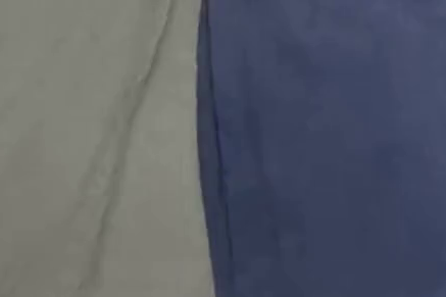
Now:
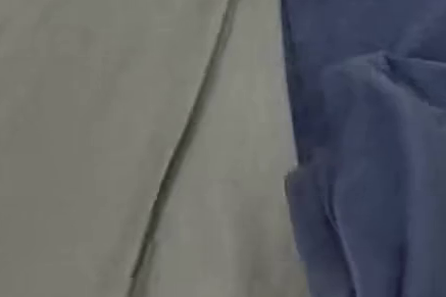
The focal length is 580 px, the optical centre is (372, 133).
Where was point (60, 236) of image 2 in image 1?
[67, 137]
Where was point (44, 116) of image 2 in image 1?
[51, 71]
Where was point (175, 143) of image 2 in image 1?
[144, 72]
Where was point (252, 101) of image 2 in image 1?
[196, 41]
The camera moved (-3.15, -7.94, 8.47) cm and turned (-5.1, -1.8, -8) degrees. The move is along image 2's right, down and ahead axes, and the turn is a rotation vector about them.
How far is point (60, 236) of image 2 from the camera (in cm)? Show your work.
Same point in image 1: (67, 137)
Lens distortion: too large to triangulate
Estimated depth ≈ 18.6 cm
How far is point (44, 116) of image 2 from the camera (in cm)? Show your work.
Same point in image 1: (51, 71)
Lens distortion: too large to triangulate
Estimated depth ≈ 21.2 cm
